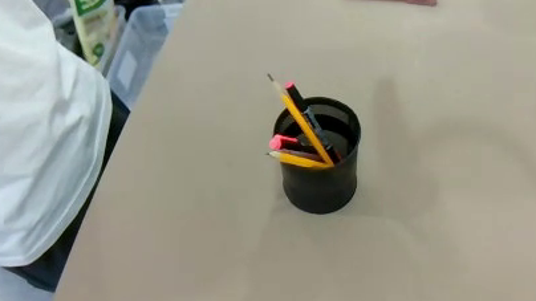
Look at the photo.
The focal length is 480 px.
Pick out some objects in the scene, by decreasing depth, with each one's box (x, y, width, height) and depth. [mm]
clear plastic bin: [106, 4, 76, 106]; 1916 mm
red marker: [269, 134, 47, 20]; 438 mm
yellow pencil: [268, 151, 64, 17]; 436 mm

